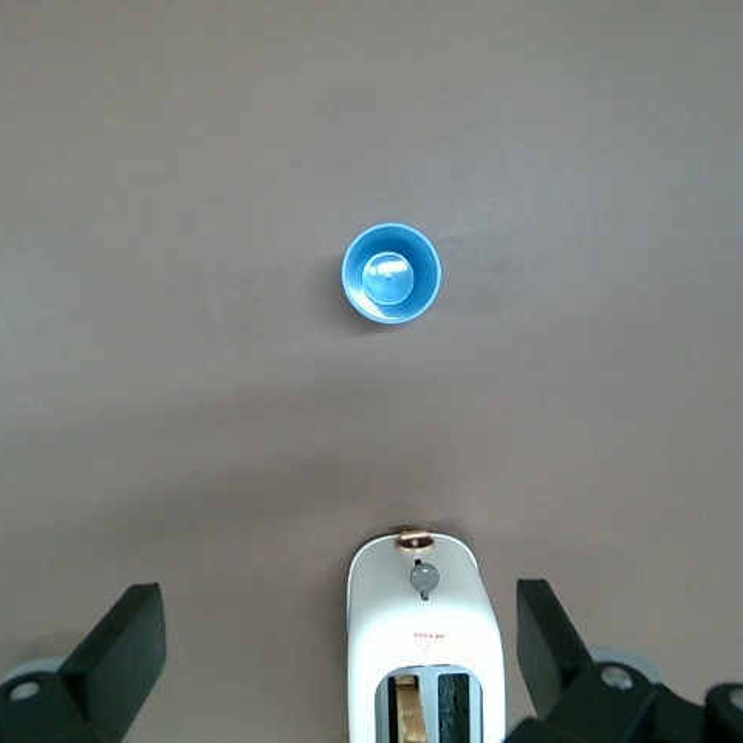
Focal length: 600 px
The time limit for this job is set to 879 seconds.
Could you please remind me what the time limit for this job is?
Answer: The time limit for this job is 879 seconds.
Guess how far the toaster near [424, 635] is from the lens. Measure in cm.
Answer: 48.7
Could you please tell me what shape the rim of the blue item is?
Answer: Round, like a circle.
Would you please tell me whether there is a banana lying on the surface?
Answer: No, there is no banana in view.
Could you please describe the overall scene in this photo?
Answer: A plain greyish surface is seen from above, with a blue round container near the middle and a white toaster at the bottom edge. A piece of bread is visible in one of the toaster's slots. Dark gripper fingers reach in from the lower left and lower right.
